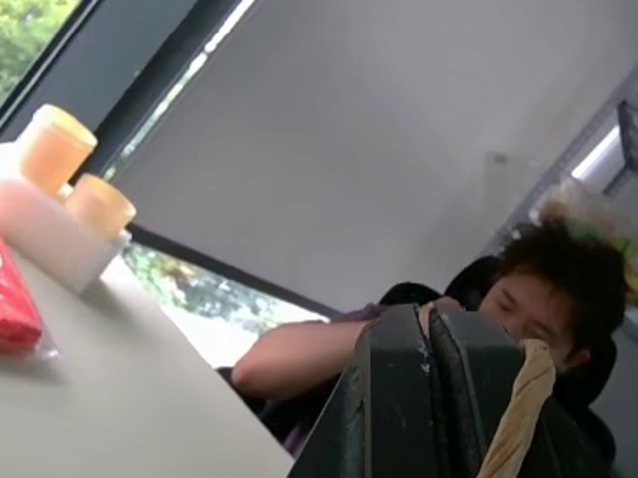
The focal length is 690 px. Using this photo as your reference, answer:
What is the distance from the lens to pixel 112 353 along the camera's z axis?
0.603 metres

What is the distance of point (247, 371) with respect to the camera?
103.3 cm

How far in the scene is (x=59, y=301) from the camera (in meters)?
0.620

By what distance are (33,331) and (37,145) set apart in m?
0.219

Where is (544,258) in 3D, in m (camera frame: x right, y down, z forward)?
(0.329, 0.028, 0.980)

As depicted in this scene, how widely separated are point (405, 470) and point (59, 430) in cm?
44.4

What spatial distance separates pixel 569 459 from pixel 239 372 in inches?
39.48

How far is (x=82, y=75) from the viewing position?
1.088 m

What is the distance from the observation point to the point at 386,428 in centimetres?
6.4

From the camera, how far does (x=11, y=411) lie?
0.433 meters

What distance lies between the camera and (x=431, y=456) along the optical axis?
0.200ft

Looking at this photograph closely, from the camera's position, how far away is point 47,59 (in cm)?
111.9

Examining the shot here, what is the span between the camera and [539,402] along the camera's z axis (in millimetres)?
64

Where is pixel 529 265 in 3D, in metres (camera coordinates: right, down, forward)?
(0.310, 0.039, 0.991)

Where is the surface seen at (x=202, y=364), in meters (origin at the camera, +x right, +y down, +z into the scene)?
(-0.124, 0.135, 0.732)

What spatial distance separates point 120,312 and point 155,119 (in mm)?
450
